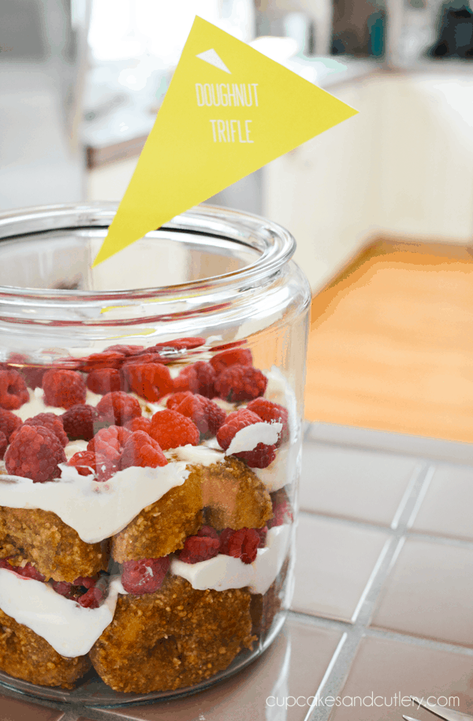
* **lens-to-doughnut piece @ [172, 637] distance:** 455 mm
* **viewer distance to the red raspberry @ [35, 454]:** 437 mm
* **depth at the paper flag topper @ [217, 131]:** 468 mm
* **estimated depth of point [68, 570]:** 441 mm
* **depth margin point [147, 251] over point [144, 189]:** 89 mm
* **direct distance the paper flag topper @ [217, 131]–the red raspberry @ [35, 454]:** 149 mm
